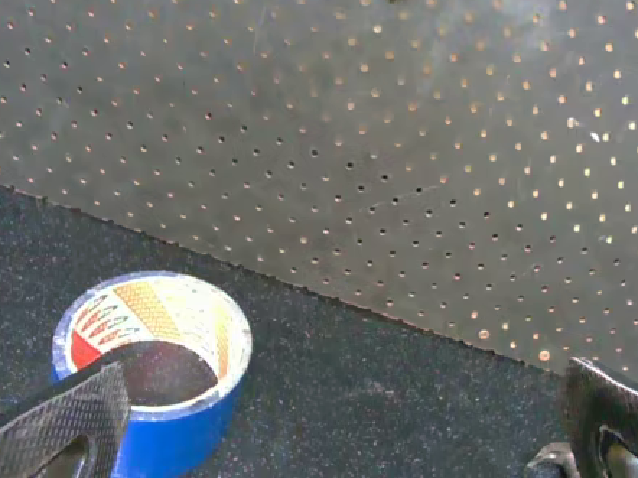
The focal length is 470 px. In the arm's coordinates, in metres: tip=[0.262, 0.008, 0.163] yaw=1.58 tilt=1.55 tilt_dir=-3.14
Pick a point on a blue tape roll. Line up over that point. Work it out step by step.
Blue tape roll: at (153, 351)
Going straight down, the gripper lands: below the image
Error right in the image: about -0.068 m
Error up in the image: about 0.128 m
Image right, in the arm's axes = (cos(yaw), sin(yaw)) = (cos(1.58), sin(1.58)) = (-0.009, 1.000)
Image up, in the arm's axes = (-sin(yaw), cos(yaw)) = (-1.000, -0.009)
Move = error right * image right + error up * image up = -0.068 * (-0.009, 1.000) + 0.128 * (-1.000, -0.009) = (-0.127, -0.069) m
Target = tip + move = (0.262, 0.008) + (-0.127, -0.069) = (0.135, -0.061) m
Length of the move = sqrt((-0.127)^2 + (-0.069)^2) = 0.145 m
Lined up to begin with (within 0.02 m)? 0.145 >= 0.02, so no
